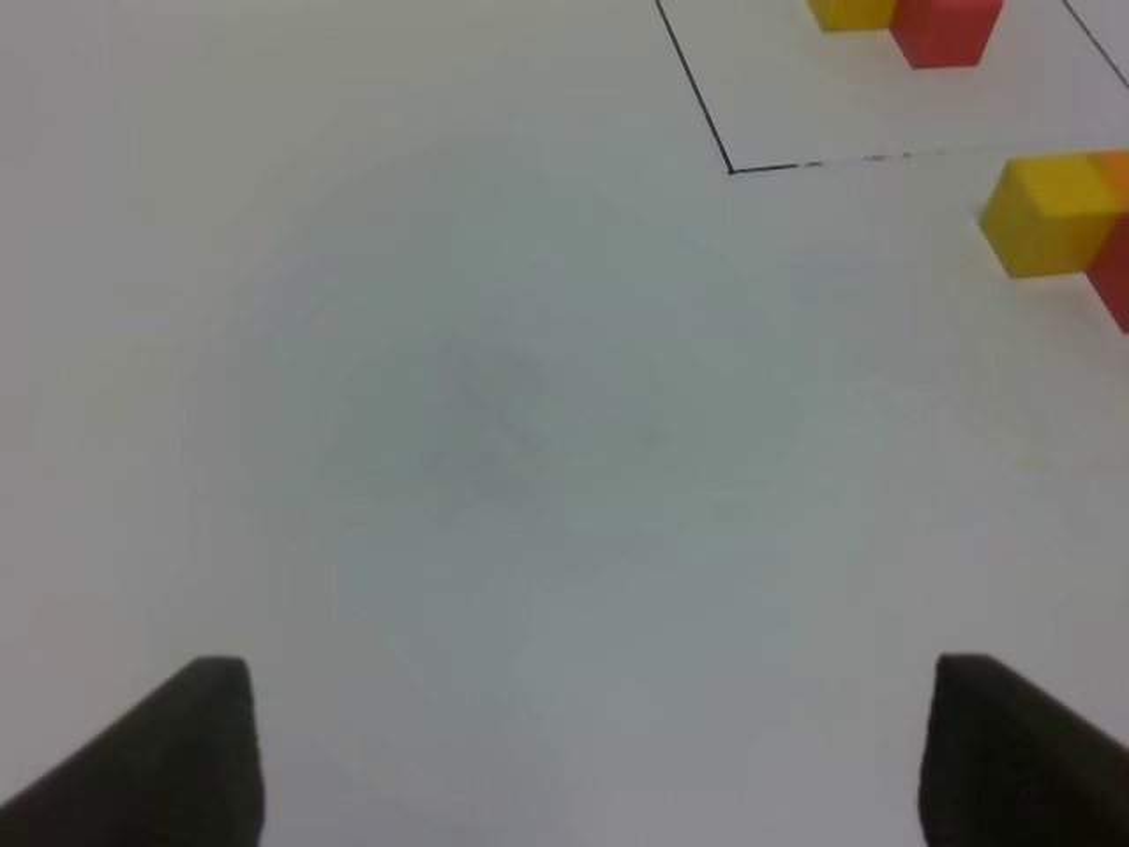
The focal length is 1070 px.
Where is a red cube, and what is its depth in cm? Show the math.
Position in the image: (939, 34)
Edge pixels: (893, 34), (990, 34)
Span in pixels = 990 − 893 = 97 px
Real span ≈ 5.2 cm
Depth = focal length × real span ÷ span in pixels = 1070 × 5.2 ÷ 97 = 57.4 cm
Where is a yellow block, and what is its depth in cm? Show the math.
Position in the image: (1052, 212)
Edge pixels: (1046, 158), (1058, 274)
Span in pixels = √((1058 − 1046)² + (274 − 158)²) = 117 px
Real span ≈ 5.3 cm
Depth = focal length × real span ÷ span in pixels = 1070 × 5.3 ÷ 117 = 48.5 cm
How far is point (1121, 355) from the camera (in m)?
0.478
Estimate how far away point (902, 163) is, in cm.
55.3
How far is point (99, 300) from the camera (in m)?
0.478
